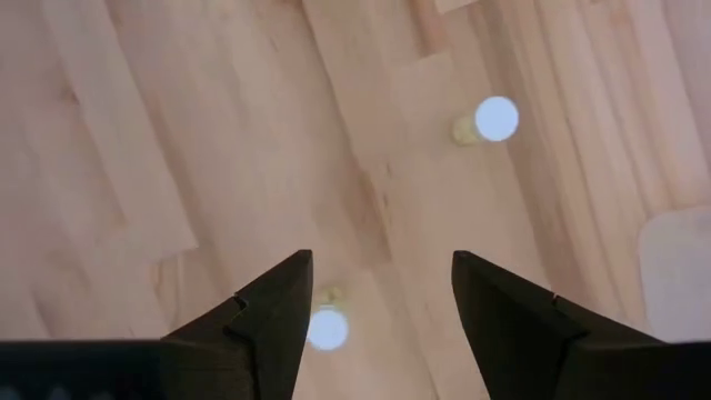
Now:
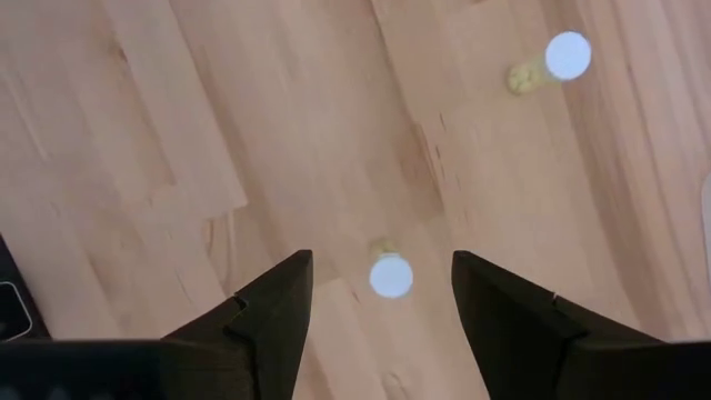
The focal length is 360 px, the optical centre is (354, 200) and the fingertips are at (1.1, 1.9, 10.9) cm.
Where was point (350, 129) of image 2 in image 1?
[299, 175]
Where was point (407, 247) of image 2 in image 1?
[354, 293]
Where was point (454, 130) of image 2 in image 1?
[402, 179]
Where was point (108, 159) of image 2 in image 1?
[59, 201]
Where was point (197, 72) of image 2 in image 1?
[148, 116]
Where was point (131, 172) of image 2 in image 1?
[82, 214]
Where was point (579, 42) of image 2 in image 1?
[507, 106]
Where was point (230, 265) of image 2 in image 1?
[178, 305]
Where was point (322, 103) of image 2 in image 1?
[272, 149]
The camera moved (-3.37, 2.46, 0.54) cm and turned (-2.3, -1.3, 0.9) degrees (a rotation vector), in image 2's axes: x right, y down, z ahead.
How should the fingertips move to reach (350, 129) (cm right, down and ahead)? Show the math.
In image 1: (299, 175)
Lens distortion: small
Without the rotation = (299, 175) rotated by (2.3, 1.3, -0.9) degrees = (307, 161)
Disparity in x = 307 - 350 = -43 px
Pixels from centre = 307 - 354 = -47 px
Depth = (focal length * move right - pixels from centre * move ahead) / disparity = (360 * (-3.37) - (-47) * 0.54) / (-43) = (-1213.2 - (-25.38)) / (-43) = -1187.82 / (-43) = 27.6 cm
Right of the camera = (x - centre x) * depth / focal length = (350 - 354) * 27.6 / 360 = -0.3 cm
Down from the camera = (y - centre y) * depth / focal length = (129 - 200) * 27.6 / 360 = -5.4 cm
From the fingertips = (right, down, depth) - fingertips = (-0.3, -5.4, 27.6) - (1.1, 1.9, 10.9) = (-1.4, -7.3, 16.7) cm
Between the fingers? no
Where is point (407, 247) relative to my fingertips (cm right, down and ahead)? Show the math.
In image 1: (354, 293)
Lens distortion: small
Without the rotation = (354, 293) rotated by (2.3, 1.3, -0.9) degrees = (363, 278)
Disparity in x = 363 - 407 = -44 px
Pixels from centre = 363 - 354 = 9 px
Depth = (focal length * move right - pixels from centre * move ahead) / disparity = (360 * (-3.37) - 9 * 0.54) / (-44) = (-1213.2 - 4.86) / (-44) = -1218.06 / (-44) = 27.7 cm
Right of the camera = (x - centre x) * depth / focal length = (407 - 354) * 27.7 / 360 = 4.1 cm
Down from the camera = (y - centre y) * depth / focal length = (247 - 200) * 27.7 / 360 = 3.6 cm
From the fingertips = (right, down, depth) - fingertips = (4.1, 3.6, 27.7) - (1.1, 1.9, 10.9) = (3.0, 1.7, 16.8) cm
Between the fingers? no
